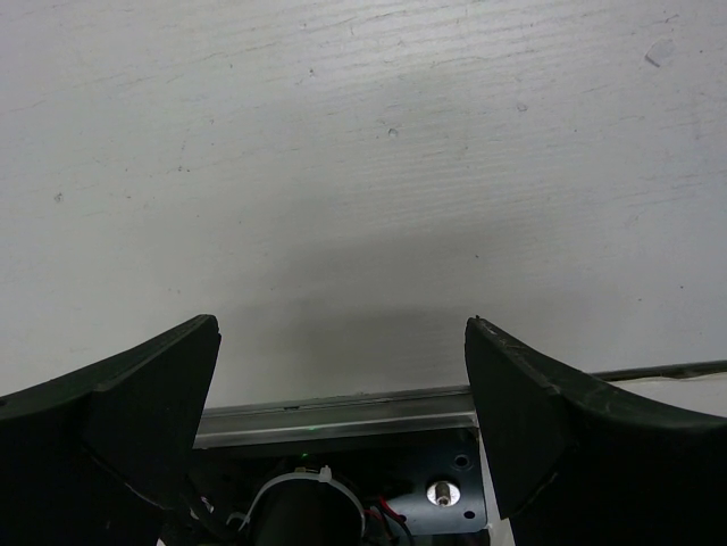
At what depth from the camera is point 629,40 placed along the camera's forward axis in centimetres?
16.8

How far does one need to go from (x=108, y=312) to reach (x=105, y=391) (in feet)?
0.601

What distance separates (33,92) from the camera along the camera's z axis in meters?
0.202

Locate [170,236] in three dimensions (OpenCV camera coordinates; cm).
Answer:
(-9.1, -2.0, 22.1)

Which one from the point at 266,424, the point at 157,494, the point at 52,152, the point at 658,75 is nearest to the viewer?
the point at 157,494

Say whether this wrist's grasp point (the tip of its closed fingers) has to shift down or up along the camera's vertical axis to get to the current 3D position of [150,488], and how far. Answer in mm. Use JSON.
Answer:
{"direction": "down", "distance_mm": 31}

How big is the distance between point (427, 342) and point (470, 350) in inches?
3.37

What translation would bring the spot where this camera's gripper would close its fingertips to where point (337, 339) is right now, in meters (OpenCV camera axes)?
(-0.003, 0.015, 0.082)

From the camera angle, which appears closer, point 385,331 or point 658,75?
point 658,75

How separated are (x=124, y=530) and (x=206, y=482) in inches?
8.14

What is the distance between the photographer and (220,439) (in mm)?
263

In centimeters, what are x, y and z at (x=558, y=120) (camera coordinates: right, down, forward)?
(8.3, -6.4, 18.1)

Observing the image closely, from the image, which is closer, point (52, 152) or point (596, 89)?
point (596, 89)

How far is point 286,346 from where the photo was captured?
23.6 centimetres

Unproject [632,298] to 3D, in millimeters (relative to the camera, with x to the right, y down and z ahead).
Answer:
(128, 10, 204)

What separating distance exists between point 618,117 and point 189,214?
0.634ft

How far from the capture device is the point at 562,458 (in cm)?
7.9

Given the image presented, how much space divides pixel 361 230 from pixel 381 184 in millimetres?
23

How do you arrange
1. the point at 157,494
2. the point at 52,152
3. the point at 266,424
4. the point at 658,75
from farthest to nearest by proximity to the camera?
the point at 266,424, the point at 52,152, the point at 658,75, the point at 157,494

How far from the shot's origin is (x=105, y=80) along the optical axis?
19.6 cm

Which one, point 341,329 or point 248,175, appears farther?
point 341,329

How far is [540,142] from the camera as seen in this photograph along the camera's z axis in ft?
0.607

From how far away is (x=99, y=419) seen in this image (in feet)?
0.257

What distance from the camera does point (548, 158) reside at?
18.7 cm

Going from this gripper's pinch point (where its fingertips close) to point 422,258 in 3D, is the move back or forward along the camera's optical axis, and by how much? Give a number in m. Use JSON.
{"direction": "forward", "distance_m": 0.060}

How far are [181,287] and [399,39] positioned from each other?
157 millimetres

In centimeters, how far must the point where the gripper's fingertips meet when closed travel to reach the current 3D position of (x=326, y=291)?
7.3
